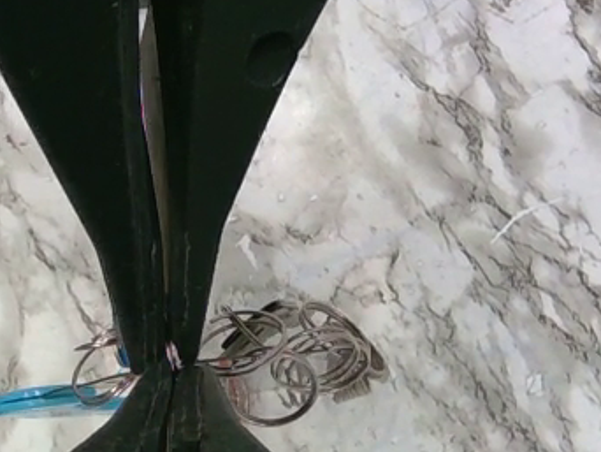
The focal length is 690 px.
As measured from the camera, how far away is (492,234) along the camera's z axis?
36.1 cm

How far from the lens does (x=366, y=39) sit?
392mm

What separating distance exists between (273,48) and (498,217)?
0.931 feet

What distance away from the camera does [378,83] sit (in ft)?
1.265

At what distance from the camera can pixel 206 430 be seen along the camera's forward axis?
9.9 centimetres

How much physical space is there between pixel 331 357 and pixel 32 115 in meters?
0.273

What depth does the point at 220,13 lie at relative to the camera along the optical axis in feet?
0.292

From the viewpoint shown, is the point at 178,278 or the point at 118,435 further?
the point at 178,278

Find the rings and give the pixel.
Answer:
(292, 356)

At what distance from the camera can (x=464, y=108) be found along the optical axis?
0.378 m

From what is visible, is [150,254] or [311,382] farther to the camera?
[311,382]

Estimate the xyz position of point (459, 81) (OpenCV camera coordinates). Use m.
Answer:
(0.082, -0.074, 0.382)

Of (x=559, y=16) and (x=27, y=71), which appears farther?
(x=559, y=16)

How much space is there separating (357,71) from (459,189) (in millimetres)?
84

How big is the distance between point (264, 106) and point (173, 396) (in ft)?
0.166

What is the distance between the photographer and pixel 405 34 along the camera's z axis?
39.1cm

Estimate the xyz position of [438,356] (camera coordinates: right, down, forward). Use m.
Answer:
(0.068, 0.065, 0.349)

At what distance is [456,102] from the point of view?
1.243 ft
